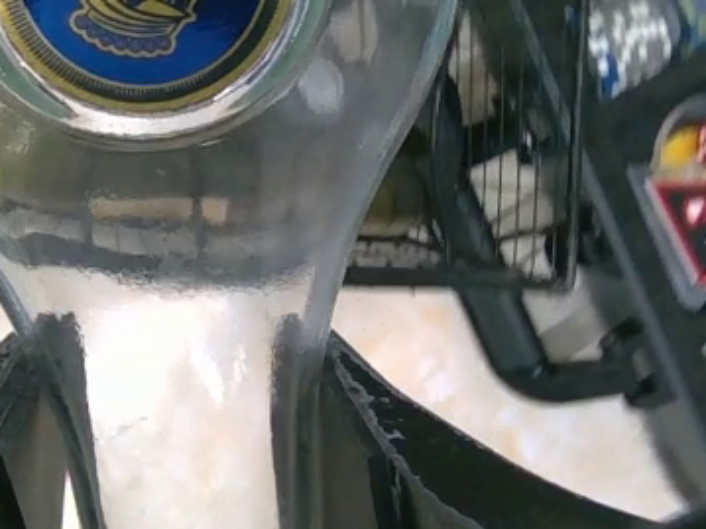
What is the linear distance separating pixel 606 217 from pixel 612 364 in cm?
7.0

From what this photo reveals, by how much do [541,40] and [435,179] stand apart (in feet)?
0.235

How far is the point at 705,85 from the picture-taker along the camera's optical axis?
0.386 m

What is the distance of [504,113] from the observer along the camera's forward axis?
0.376 m

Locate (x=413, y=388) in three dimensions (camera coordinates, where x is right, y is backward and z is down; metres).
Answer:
(0.027, -0.424, 0.059)

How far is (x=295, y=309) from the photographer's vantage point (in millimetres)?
119

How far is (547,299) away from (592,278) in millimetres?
25

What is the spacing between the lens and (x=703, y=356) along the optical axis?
1.321ft

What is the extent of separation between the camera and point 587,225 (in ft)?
1.268

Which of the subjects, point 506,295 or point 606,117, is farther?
point 506,295

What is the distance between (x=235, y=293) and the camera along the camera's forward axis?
0.379 ft

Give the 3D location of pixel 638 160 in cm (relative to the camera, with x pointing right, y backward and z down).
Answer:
(11.7, -38.1, -4.5)

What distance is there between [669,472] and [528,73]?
0.225 metres

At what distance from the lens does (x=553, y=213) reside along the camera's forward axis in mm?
395

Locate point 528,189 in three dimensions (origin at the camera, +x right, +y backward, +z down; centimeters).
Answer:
(7.4, -38.9, -3.3)

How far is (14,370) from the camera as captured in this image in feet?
0.354

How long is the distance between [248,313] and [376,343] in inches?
11.88

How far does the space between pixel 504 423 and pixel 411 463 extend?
14.34 inches

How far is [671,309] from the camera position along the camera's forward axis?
0.398 metres
